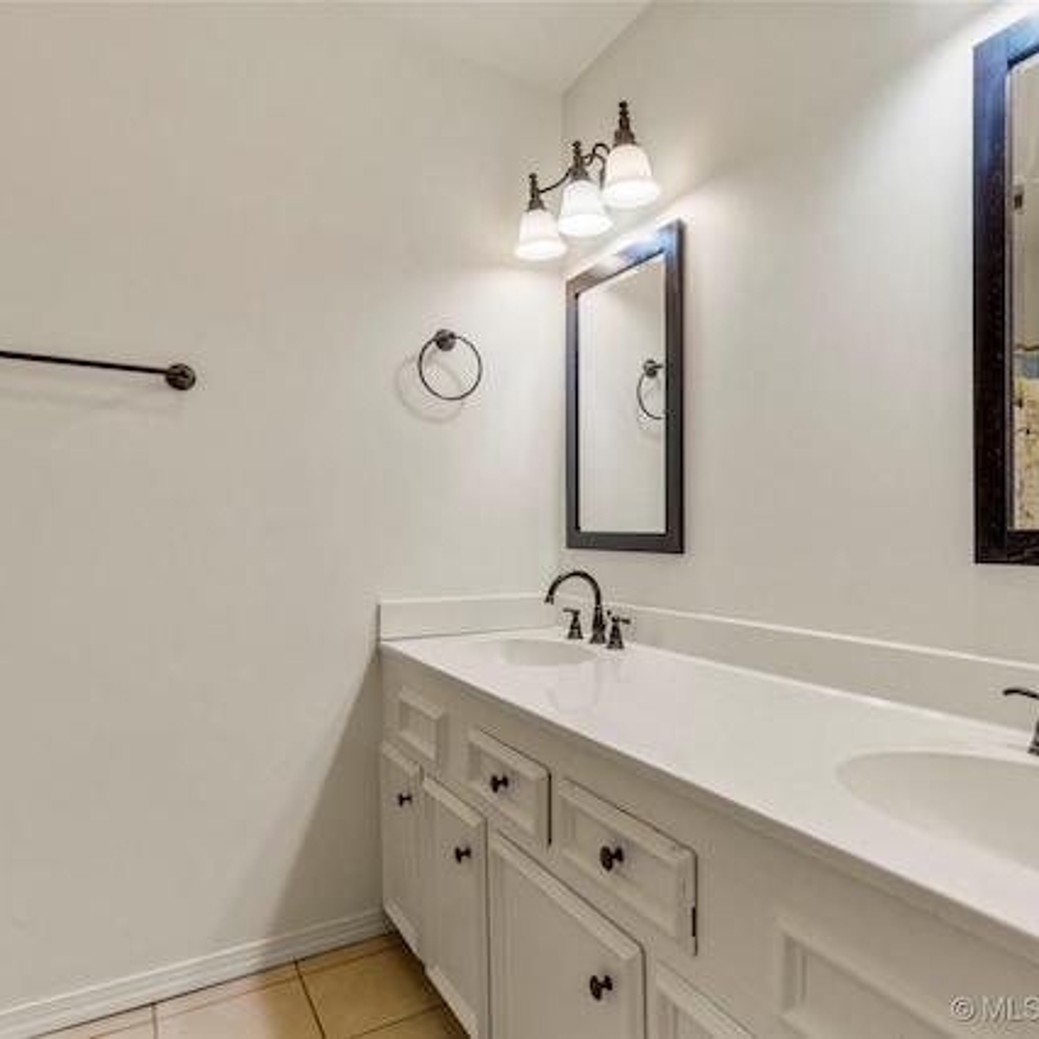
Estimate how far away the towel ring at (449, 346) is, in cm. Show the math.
Opposite edges: (449, 328), (449, 403)
True size ≈ 21.4 cm
Apparent size = 403 - 328 = 75 px
Focal length ≈ 720 px
Depth = focal length × true size / apparent size = 720 × 21.4 / 75 = 205.4 cm
